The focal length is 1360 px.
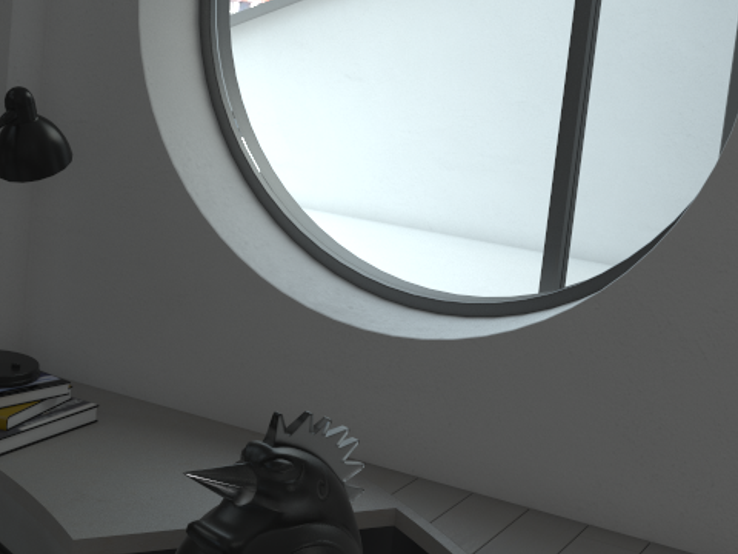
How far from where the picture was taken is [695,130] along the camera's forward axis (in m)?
39.0

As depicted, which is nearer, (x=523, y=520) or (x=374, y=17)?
(x=523, y=520)

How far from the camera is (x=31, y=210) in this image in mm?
3475

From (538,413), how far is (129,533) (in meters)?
0.90

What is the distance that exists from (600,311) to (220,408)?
0.98m

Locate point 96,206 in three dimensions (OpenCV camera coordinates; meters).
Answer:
(-0.68, -0.18, 3.39)

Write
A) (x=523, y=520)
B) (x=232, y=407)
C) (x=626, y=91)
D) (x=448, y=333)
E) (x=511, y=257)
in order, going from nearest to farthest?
(x=523, y=520)
(x=448, y=333)
(x=232, y=407)
(x=511, y=257)
(x=626, y=91)

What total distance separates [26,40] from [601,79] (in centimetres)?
3727

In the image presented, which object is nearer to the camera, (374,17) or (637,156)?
(374,17)

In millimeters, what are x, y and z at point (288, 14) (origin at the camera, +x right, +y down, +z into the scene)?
(-1402, -4554, 23411)

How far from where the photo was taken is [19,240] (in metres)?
3.46

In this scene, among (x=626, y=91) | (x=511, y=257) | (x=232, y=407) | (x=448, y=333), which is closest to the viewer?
(x=448, y=333)

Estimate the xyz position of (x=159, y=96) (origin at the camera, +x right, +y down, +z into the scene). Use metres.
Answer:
(-0.51, -0.44, 3.31)

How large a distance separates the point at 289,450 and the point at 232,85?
18.9 meters

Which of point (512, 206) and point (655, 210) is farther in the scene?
point (655, 210)

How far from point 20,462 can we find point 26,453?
0.20ft

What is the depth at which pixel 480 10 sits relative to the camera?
23011mm

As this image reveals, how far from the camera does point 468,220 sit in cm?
2336

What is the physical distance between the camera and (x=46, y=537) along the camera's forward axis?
8.70 ft

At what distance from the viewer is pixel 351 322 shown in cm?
312

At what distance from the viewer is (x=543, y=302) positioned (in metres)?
3.17

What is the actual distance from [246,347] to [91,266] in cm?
48

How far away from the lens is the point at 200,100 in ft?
11.4
